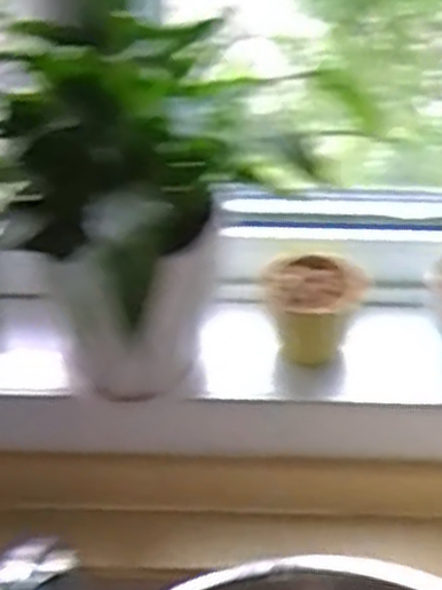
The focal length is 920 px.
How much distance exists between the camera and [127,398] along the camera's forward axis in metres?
0.728

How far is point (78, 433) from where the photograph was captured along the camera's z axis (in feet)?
2.506

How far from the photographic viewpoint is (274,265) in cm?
77.8

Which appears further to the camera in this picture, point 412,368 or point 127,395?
point 412,368

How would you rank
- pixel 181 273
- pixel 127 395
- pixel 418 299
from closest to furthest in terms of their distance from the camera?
pixel 181 273 → pixel 127 395 → pixel 418 299

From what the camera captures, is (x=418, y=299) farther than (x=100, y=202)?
Yes

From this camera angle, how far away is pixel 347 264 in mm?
788

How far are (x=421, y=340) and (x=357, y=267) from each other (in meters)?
0.089

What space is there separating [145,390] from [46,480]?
0.416ft

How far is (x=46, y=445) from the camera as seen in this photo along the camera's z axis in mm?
767

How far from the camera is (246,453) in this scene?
76.7 centimetres

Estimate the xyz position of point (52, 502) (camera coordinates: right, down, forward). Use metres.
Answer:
(-0.139, 0.169, 0.780)

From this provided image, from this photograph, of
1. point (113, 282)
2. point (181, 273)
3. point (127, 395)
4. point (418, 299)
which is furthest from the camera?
point (418, 299)

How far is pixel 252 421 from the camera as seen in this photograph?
2.476 ft

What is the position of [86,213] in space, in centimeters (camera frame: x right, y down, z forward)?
(-8.0, -4.8, 54.5)

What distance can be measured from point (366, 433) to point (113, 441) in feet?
0.674

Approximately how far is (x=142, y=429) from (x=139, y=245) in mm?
262

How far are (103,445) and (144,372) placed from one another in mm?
96

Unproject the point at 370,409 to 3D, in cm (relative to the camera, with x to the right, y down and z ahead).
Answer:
(12.1, 9.2, 74.7)

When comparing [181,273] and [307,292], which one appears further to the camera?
[307,292]

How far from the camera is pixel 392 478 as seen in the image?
2.506ft

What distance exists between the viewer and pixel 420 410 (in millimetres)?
743

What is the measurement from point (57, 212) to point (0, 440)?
281mm
